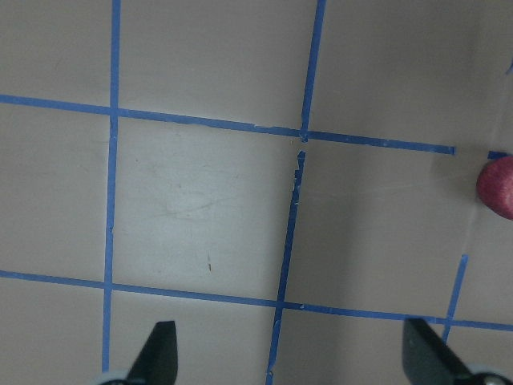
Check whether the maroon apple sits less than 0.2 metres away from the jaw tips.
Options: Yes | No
No
